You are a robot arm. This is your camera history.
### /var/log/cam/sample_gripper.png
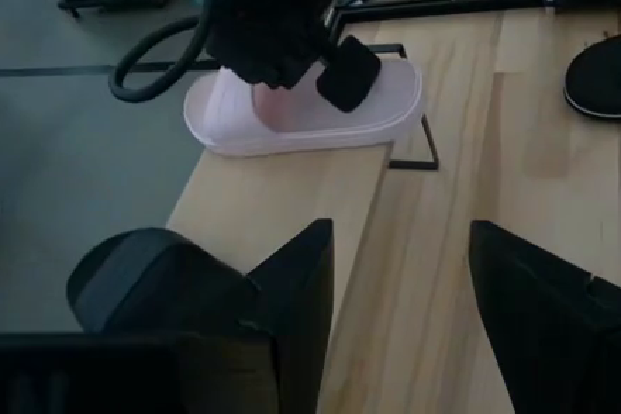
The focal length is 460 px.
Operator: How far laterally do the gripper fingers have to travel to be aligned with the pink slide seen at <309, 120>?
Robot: Maybe 0.055 meters left.
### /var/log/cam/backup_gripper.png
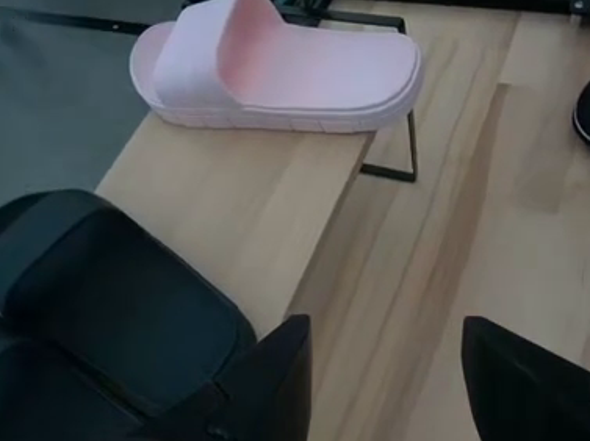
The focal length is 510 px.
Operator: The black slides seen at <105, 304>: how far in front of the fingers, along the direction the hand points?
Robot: 0.178 meters along the approach axis.
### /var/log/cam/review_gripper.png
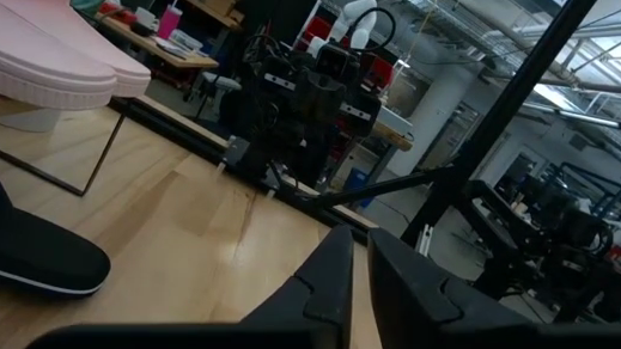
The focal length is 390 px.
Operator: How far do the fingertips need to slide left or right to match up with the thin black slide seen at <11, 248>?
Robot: Around 0.246 meters left.
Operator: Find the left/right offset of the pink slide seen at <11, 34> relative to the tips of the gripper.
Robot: Around 0.213 meters left.
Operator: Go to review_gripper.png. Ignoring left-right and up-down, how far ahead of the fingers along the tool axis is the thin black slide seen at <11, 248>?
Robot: Roughly 0.156 meters.
